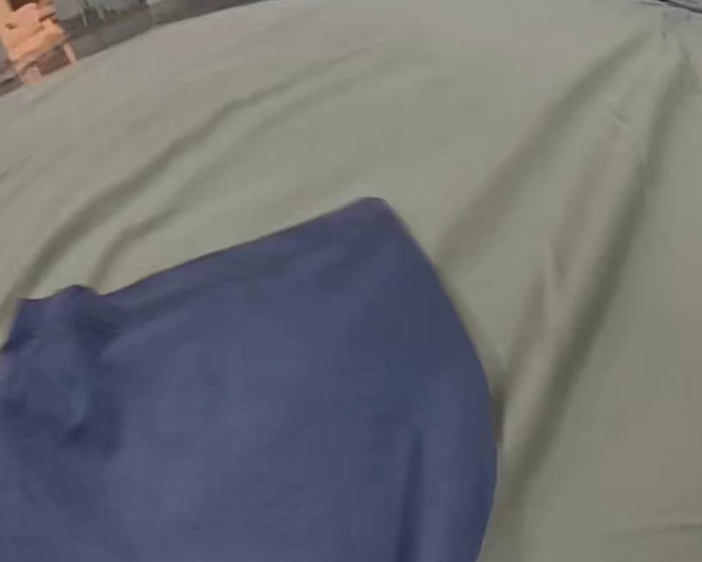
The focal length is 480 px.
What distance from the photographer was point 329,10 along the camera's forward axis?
55.6cm

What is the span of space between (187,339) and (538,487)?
17.5cm

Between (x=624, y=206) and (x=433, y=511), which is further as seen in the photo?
(x=624, y=206)

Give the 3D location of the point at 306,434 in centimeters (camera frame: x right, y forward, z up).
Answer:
(-1.8, 18.0, -5.8)

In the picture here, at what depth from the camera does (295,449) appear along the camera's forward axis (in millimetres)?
176

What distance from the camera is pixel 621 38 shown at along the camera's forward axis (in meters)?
0.395

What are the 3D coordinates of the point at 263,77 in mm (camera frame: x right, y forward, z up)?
(-71, 374, 165)

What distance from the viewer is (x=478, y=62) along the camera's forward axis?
13.29 inches

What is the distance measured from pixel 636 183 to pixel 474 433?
14.5 cm

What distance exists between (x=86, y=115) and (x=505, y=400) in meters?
0.477

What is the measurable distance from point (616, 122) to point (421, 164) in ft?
0.414

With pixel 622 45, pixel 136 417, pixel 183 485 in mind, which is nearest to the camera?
pixel 183 485

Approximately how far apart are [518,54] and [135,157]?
0.285 meters

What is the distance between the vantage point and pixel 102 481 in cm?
18.7

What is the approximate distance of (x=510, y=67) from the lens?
12.84 inches

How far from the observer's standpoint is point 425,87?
30.7cm

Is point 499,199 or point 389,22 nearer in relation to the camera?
point 499,199

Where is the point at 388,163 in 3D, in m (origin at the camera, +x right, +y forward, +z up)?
(0.017, 0.236, 0.058)

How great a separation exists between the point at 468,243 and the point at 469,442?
0.075 m

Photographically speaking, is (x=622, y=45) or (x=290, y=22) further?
(x=290, y=22)

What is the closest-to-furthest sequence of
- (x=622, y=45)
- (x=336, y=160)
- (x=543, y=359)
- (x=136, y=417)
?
(x=543, y=359) → (x=136, y=417) → (x=336, y=160) → (x=622, y=45)

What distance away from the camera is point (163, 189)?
0.855 feet

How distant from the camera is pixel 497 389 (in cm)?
14.3
